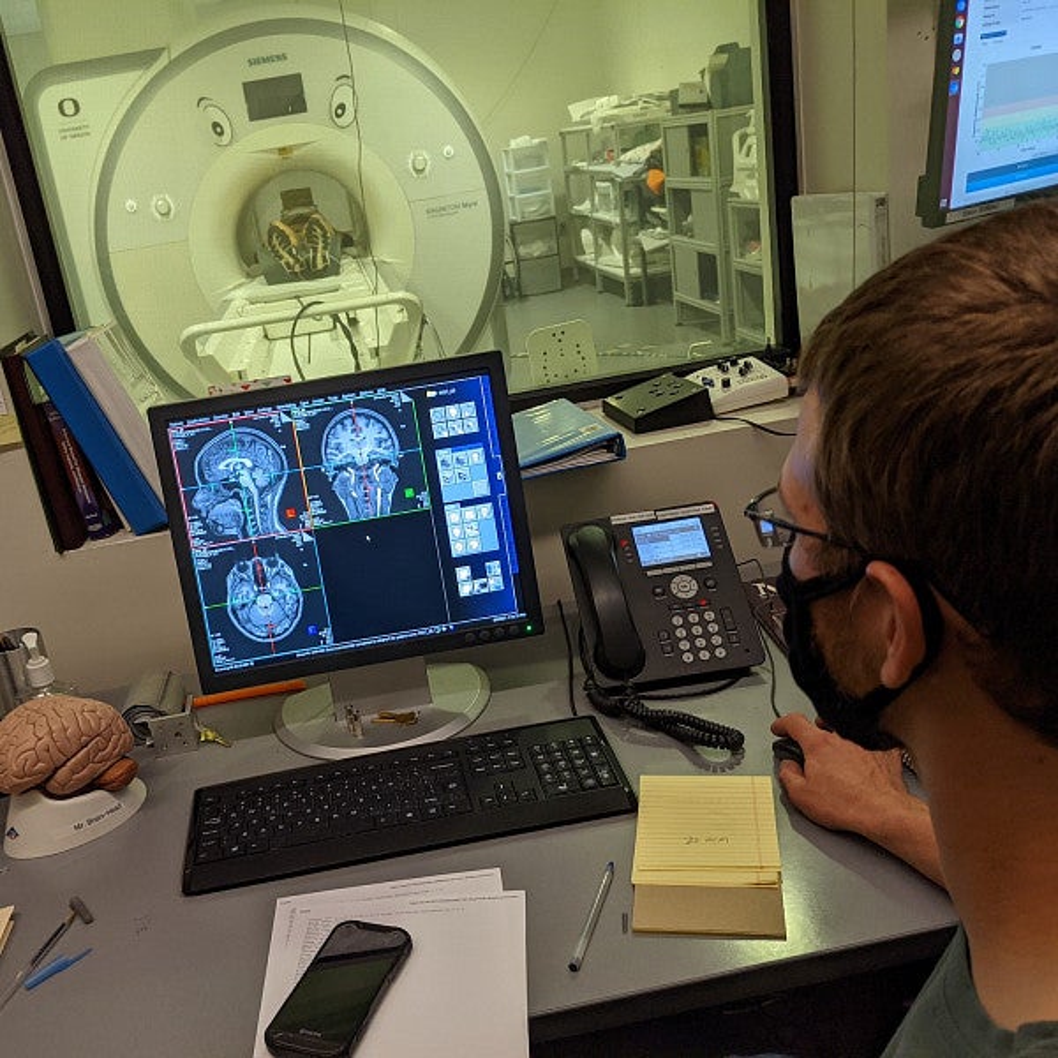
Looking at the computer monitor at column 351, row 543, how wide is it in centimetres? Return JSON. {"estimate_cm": 37}
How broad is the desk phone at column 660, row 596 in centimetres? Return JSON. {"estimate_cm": 20}
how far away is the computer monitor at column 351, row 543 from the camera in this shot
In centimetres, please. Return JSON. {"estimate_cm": 164}
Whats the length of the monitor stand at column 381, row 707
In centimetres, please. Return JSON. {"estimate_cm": 22}
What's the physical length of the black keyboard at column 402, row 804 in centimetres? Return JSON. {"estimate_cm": 40}
